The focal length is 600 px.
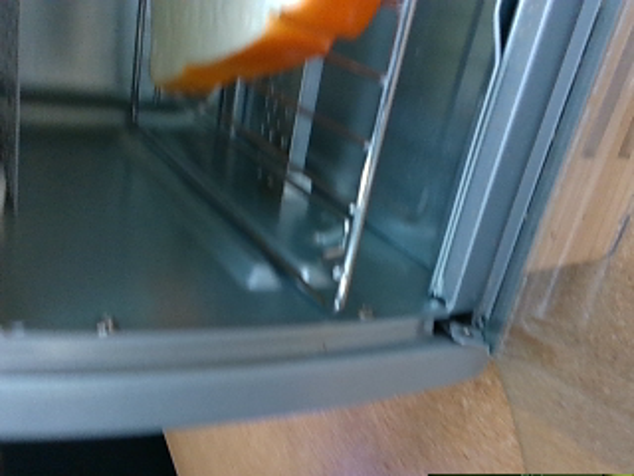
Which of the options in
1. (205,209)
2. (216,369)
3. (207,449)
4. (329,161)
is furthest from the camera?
(207,449)

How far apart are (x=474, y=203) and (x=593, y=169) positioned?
0.048 m

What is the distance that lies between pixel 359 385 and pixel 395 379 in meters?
0.014

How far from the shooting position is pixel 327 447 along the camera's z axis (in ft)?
1.431

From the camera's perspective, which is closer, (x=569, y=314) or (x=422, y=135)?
(x=422, y=135)

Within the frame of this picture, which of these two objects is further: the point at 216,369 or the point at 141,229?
the point at 141,229

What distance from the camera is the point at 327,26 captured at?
0.163m

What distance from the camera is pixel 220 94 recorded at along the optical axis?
0.353m

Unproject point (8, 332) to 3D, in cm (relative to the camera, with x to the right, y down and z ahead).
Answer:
(-7.9, 2.4, 15.2)

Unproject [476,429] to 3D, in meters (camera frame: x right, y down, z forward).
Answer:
(0.078, 0.101, 0.319)

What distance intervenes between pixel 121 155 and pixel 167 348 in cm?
15.6

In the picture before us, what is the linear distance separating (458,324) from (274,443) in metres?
0.330

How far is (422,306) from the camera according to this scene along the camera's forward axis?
210 millimetres

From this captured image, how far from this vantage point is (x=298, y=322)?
18.5 cm

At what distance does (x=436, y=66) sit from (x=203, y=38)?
0.285 ft

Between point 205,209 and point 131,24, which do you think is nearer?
point 205,209

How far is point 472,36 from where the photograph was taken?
0.213 meters

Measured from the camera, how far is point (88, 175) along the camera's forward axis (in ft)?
0.864

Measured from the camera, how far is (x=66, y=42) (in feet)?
1.054

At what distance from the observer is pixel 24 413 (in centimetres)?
15.2

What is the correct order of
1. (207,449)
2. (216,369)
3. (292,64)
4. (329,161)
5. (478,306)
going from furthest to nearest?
1. (207,449)
2. (329,161)
3. (478,306)
4. (292,64)
5. (216,369)

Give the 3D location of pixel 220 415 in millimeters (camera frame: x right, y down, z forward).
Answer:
(-30, 51, 174)

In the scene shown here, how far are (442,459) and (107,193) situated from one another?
0.229 m
